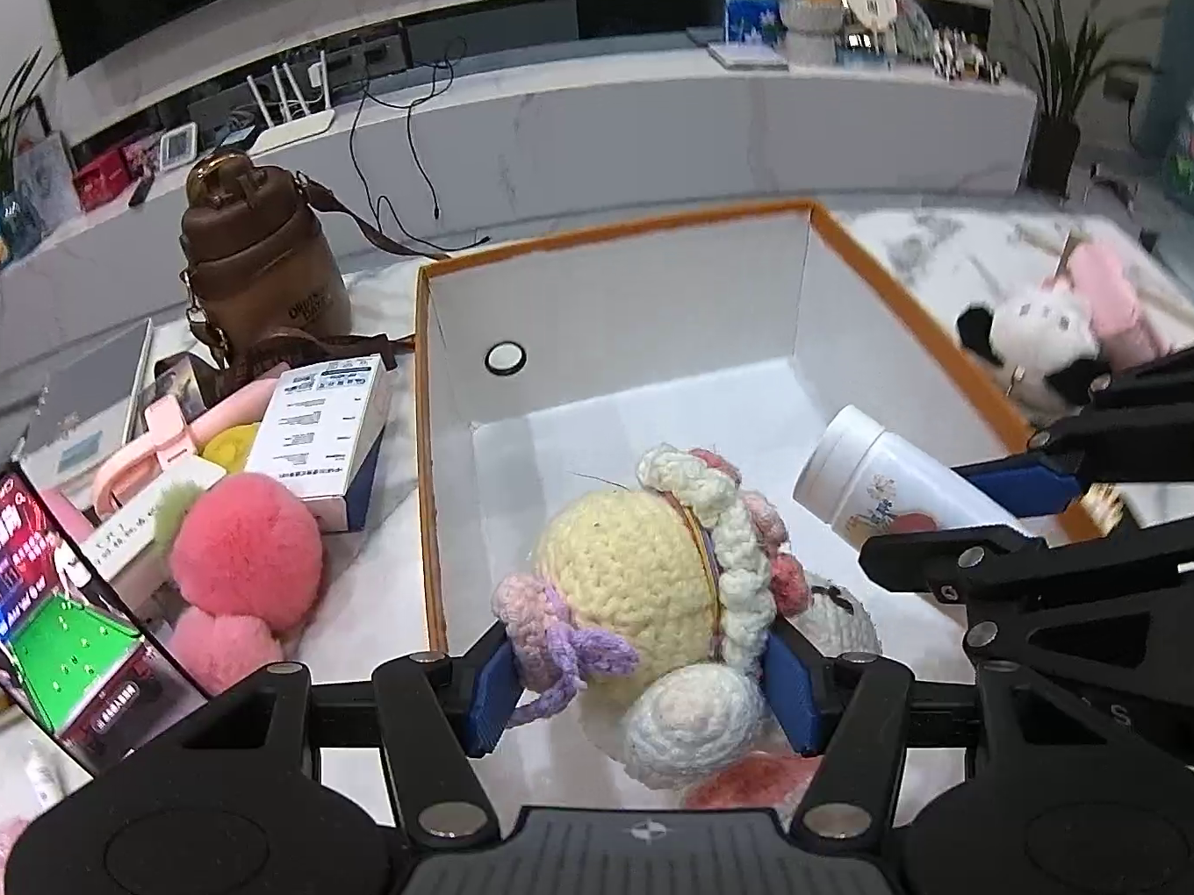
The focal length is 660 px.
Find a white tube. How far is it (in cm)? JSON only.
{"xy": [881, 487], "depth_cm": 17.2}
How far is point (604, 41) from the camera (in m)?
1.330
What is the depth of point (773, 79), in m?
1.209
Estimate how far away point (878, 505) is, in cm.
17.5
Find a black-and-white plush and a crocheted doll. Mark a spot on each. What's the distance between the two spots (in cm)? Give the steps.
Black-and-white plush: at (1031, 338), depth ≈ 34.3 cm
Crocheted doll: at (644, 581), depth ≈ 13.4 cm
Offset across the image ≈ 25.6 cm
Depth offset = 34.3 − 13.4 = 20.9 cm
Total distance = √(offset across the image² + depth offset²) = √(25.6² + 20.9²) = 33.0 cm
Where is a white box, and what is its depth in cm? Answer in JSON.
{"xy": [627, 307], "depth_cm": 35.4}
